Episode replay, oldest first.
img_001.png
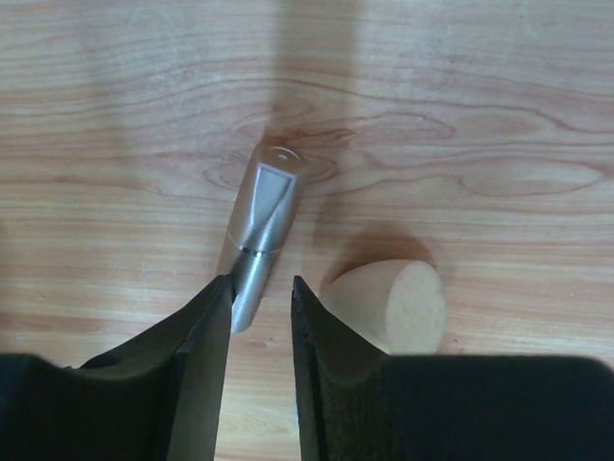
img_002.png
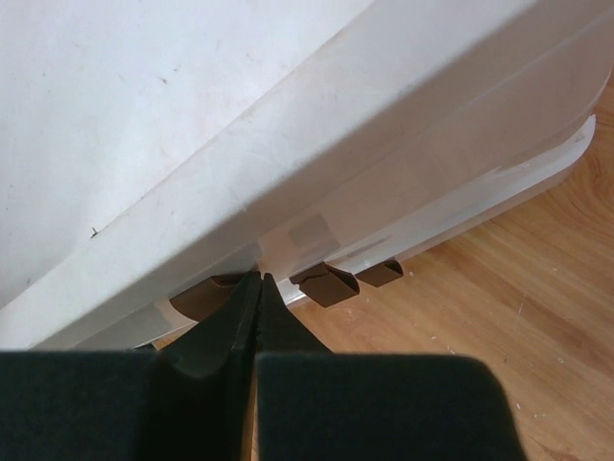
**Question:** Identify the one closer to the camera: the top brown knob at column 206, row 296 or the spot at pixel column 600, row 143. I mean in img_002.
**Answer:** The top brown knob at column 206, row 296.

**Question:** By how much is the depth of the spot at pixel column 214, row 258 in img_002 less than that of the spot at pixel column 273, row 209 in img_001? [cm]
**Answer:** 2.2 centimeters.

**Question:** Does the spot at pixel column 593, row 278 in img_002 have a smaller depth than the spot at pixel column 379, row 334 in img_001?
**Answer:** No.

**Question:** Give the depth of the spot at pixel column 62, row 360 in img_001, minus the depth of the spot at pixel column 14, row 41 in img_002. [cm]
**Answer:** 9.3 centimeters.

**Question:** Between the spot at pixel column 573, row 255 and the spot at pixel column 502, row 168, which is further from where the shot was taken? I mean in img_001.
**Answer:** The spot at pixel column 573, row 255.

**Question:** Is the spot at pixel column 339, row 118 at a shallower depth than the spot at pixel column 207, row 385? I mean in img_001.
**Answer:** No.

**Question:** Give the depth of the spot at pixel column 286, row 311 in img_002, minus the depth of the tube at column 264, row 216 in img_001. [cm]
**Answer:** -2.0 centimeters.

